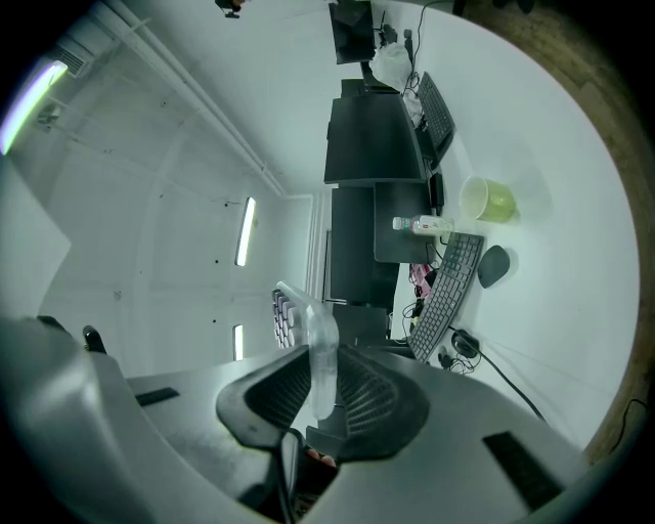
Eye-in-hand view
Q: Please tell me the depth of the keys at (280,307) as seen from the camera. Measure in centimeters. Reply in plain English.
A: Measured from the camera, the keys at (280,307) is 14.6 cm away.
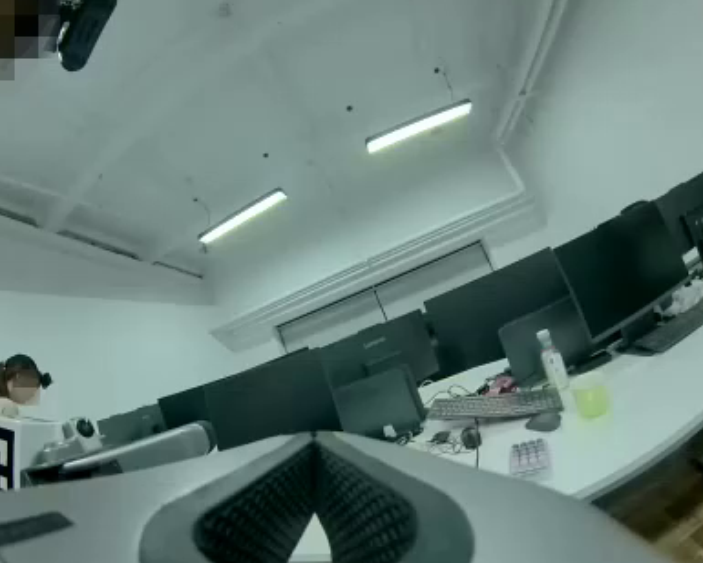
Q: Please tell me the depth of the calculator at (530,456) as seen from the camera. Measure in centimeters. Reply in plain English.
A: Measured from the camera, the calculator at (530,456) is 48.7 cm away.
